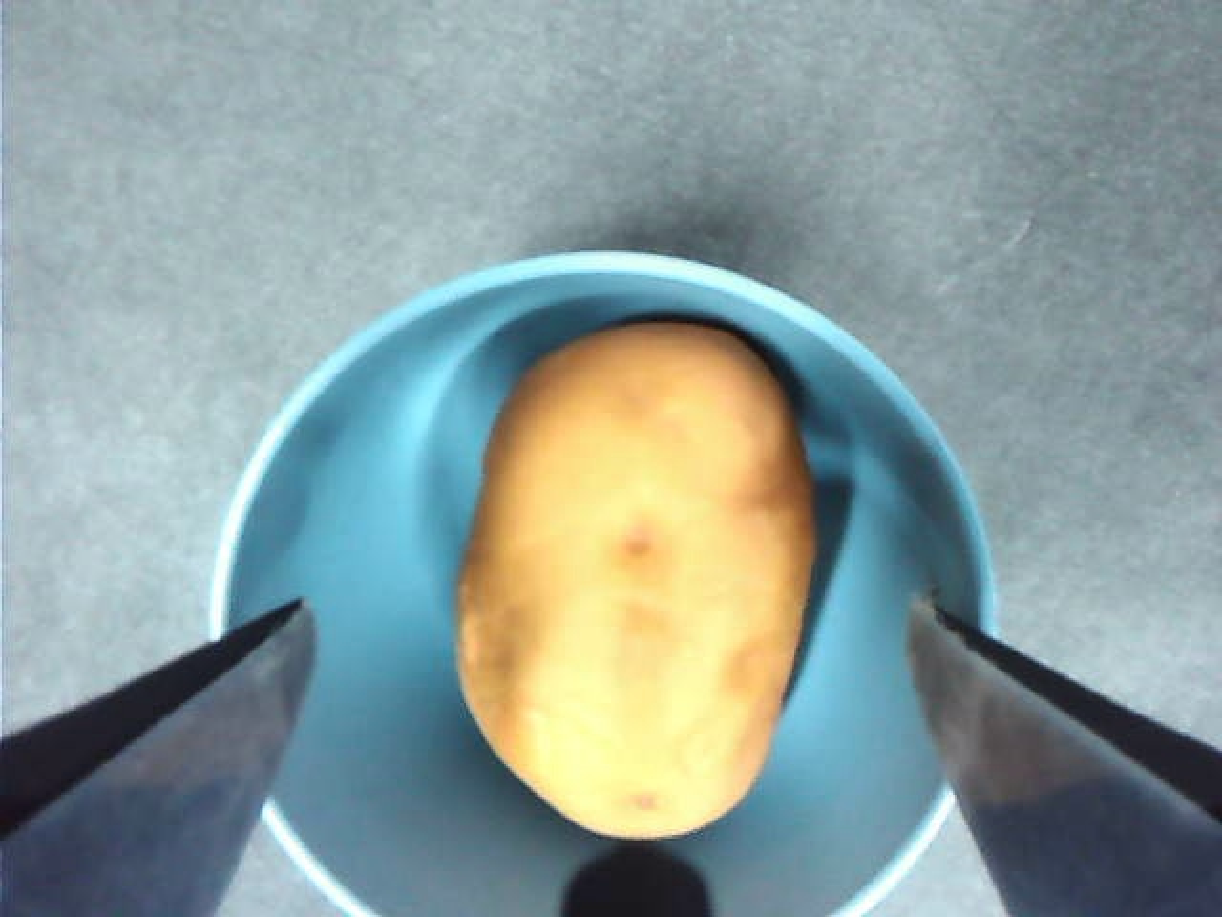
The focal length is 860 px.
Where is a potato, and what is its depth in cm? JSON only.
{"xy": [634, 574], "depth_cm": 12.7}
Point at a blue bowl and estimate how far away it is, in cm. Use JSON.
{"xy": [361, 478], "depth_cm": 15.4}
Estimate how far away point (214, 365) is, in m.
0.18
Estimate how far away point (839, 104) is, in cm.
17.6
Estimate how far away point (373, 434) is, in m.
0.15
